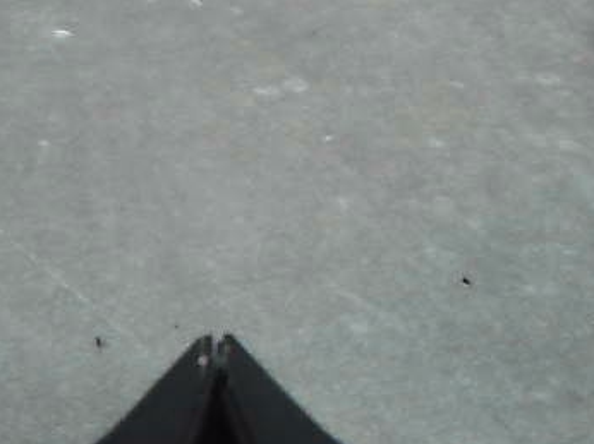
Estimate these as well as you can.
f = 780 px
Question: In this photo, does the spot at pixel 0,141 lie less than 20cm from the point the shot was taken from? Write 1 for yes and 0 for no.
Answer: 0

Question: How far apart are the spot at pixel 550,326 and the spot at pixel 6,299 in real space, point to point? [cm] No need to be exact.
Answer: 20cm

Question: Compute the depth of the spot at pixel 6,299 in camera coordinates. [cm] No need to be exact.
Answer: 28cm

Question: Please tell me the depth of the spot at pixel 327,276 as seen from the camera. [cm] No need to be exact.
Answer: 31cm

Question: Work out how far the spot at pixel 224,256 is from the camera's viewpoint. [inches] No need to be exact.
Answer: 12in

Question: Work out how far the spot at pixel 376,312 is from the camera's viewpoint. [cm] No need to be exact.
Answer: 30cm

